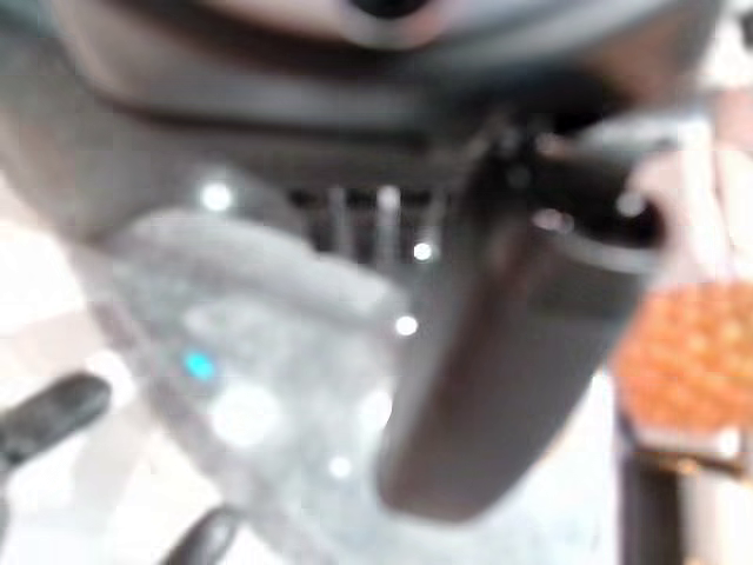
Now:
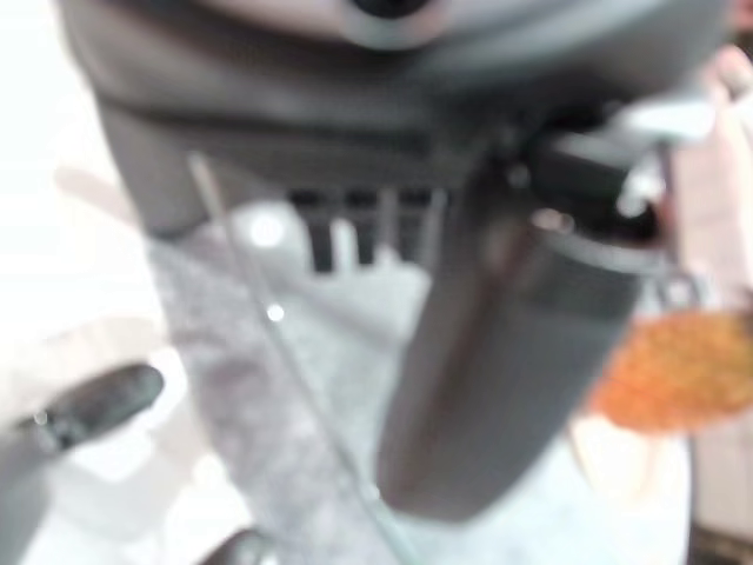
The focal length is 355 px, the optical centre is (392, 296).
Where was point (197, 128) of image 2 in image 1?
on the gripper
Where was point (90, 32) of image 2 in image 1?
on the gripper
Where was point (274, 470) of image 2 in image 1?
[238, 453]
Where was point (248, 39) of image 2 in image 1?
on the gripper
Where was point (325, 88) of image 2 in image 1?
on the gripper
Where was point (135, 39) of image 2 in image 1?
on the gripper
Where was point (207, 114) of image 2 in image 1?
on the gripper
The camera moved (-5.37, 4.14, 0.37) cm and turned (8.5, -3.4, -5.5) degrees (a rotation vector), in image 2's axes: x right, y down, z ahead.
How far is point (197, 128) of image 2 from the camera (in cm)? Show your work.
Match in image 1: it moves with the camera, so can't triangulate
Depth by eye ≈ 5.9 cm
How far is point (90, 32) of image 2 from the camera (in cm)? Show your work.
Match in image 1: it moves with the camera, so can't triangulate
Depth by eye ≈ 4.7 cm
